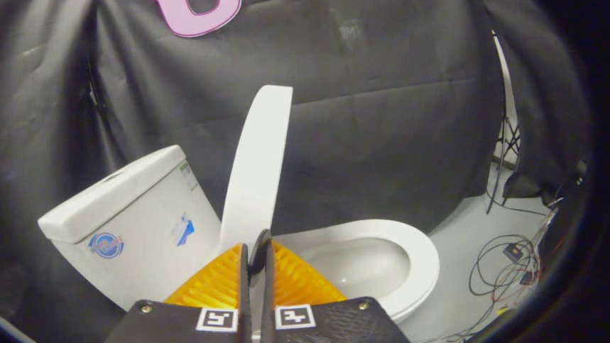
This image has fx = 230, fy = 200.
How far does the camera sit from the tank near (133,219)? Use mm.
The tank near (133,219) sits about 237 millimeters away.
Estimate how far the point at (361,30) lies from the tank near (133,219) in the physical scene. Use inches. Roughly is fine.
Around 27 inches, point to point.
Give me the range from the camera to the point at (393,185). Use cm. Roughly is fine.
Looks like 70 centimeters.
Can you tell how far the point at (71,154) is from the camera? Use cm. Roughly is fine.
The depth is 36 centimeters.
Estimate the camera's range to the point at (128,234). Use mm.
Approximately 219 millimeters.
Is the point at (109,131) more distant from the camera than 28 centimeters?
yes
